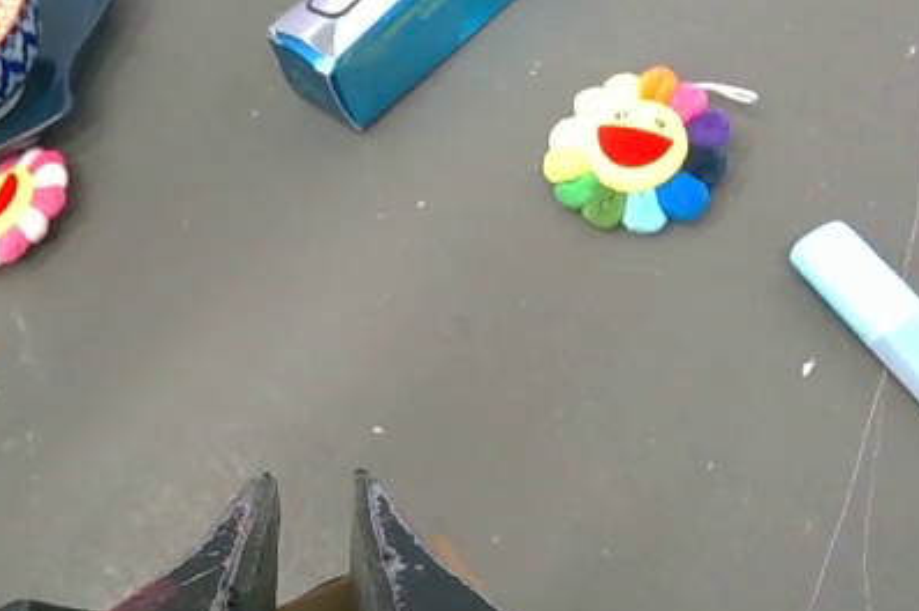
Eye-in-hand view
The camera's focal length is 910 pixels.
Would the flower toy at (635, 160) go between two walls 1in apart?
No.
distance camera the box at (399, 8)
A rough figure will do.
About 16in.
How far apart, point to point, are the flower toy at (635, 160) and the box at (399, 8)? A rough figure will do.
About 5in.
